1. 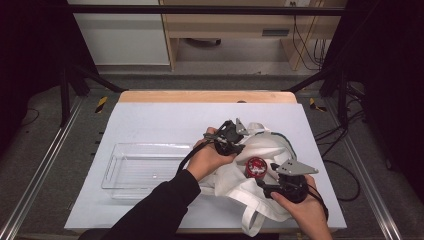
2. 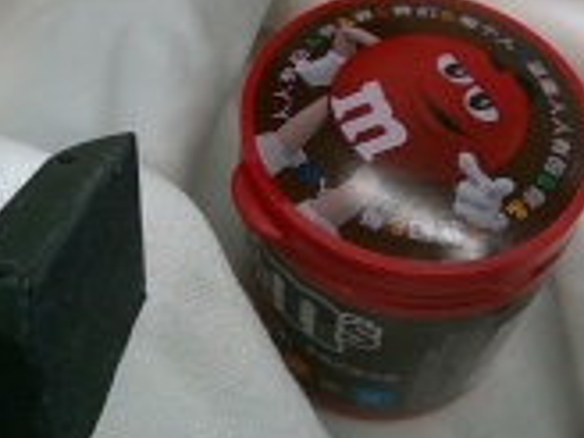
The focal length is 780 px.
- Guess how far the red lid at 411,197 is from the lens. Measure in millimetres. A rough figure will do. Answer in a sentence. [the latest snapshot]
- The estimated depth of the red lid at 411,197 from the camera is 124 mm.
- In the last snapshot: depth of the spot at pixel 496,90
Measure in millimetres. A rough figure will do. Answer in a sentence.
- Seen from the camera, the spot at pixel 496,90 lies at a depth of 136 mm.
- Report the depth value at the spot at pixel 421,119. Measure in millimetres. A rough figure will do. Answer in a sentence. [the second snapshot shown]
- Measured from the camera, the spot at pixel 421,119 is 131 mm away.
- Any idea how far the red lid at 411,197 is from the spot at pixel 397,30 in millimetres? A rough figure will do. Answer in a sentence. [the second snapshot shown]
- The distance from the red lid at 411,197 to the spot at pixel 397,30 is 37 mm.
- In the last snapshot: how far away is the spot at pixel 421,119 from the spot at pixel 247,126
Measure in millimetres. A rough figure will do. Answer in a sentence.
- The distance from the spot at pixel 247,126 to the spot at pixel 421,119 is 30 mm.
